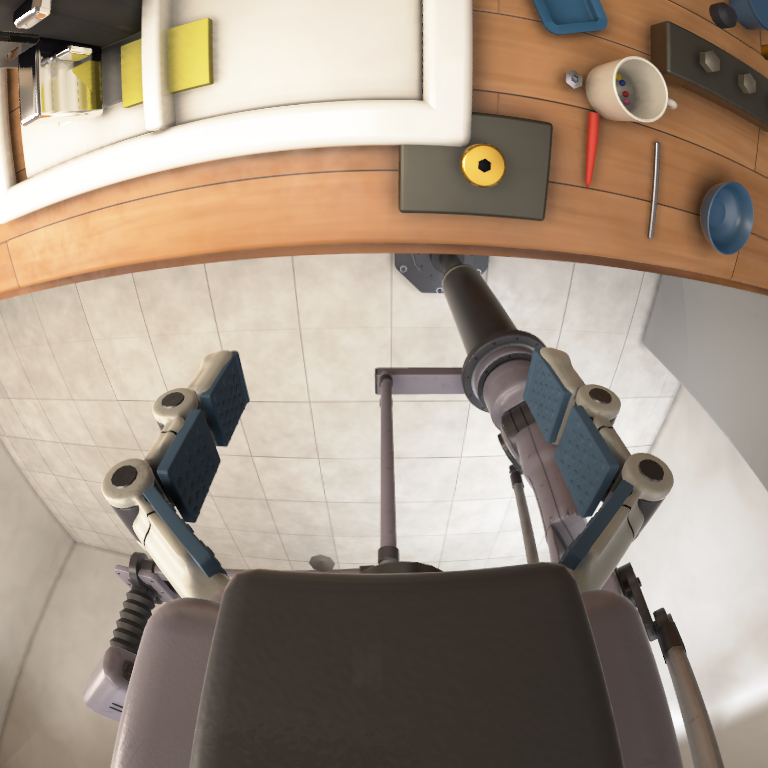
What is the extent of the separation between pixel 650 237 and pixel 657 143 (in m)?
0.154

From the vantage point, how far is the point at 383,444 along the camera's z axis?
0.523 m

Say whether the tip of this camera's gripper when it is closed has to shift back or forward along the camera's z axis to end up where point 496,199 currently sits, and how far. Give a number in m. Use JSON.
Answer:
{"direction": "forward", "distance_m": 0.309}

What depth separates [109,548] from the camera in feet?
9.274

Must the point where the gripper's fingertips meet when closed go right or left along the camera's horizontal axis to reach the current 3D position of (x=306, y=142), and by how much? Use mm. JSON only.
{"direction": "left", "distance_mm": 95}

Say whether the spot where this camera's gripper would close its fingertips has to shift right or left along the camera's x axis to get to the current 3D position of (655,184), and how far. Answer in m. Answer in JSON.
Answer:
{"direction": "right", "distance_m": 0.413}

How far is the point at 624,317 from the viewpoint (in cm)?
154.9

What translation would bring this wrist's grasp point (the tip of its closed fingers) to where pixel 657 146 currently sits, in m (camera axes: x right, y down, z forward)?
(0.407, -0.351, 0.260)

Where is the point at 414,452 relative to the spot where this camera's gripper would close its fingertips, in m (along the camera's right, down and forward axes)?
(0.159, 0.362, 1.864)

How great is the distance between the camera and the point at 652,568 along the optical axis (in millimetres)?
1847

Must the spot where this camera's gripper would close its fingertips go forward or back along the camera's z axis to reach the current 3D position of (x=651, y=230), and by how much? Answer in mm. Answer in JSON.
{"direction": "forward", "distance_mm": 338}

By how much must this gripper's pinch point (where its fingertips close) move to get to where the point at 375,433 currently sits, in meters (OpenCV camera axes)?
(-0.043, 0.251, 1.787)

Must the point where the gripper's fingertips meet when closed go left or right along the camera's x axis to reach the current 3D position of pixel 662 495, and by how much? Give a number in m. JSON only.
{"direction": "right", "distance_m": 0.067}

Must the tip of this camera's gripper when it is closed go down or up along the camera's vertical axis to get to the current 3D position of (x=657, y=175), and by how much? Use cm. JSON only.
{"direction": "up", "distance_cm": 31.3}

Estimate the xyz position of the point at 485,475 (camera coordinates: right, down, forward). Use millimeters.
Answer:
(578, 521, 2118)

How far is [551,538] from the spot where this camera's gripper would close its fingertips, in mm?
285

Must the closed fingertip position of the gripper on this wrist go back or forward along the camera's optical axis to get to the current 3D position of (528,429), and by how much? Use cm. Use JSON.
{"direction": "forward", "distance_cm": 34.9}

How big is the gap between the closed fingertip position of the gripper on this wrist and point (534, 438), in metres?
0.380
